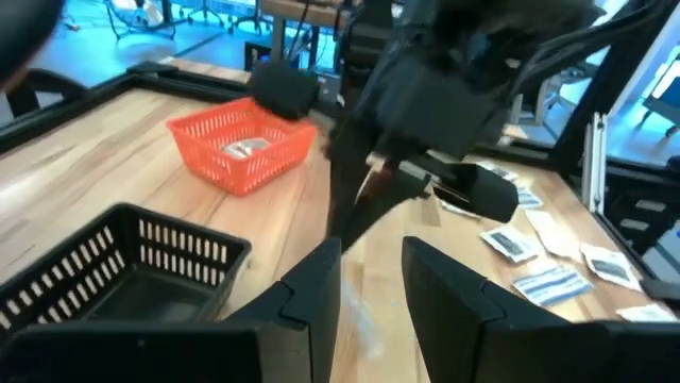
Moving the orange basket at (237, 121) horizontally to reach the small white packet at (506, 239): right or left?
Right.

If someone slid the small white packet over to the orange basket at (237, 121), would it travel up or down in the frame?
Up.

